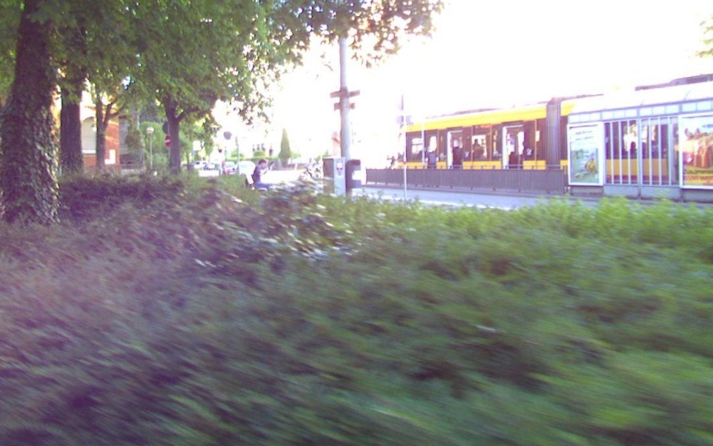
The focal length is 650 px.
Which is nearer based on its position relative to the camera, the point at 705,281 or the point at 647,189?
the point at 705,281

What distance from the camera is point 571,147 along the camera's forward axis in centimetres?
2534

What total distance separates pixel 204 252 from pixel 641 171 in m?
19.3

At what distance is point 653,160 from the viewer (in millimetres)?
19376

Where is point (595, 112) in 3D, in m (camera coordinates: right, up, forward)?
(7.05, 3.28, 21.00)

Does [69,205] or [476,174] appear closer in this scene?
[69,205]

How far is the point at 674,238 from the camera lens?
6268 millimetres

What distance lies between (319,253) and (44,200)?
4.95m

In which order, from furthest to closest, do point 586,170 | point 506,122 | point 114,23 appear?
point 506,122, point 586,170, point 114,23

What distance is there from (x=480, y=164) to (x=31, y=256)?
26.1m

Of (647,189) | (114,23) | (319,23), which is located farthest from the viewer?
(647,189)

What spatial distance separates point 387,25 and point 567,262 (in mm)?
7483

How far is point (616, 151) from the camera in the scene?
20558 mm

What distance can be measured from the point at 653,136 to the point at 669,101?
0.98 m

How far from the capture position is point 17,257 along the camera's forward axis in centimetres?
583

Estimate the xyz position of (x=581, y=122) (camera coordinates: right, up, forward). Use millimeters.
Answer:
(6830, 3081, 21590)

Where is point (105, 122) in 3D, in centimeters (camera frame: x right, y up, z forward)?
(-1535, 596, 3797)

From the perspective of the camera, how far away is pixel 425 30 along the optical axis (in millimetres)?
10757

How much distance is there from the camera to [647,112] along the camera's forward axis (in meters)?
19.4

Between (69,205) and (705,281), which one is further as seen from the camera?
(69,205)

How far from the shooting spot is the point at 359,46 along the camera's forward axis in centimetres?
1087

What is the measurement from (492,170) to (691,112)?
11.3m

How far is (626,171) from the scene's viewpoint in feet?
75.4
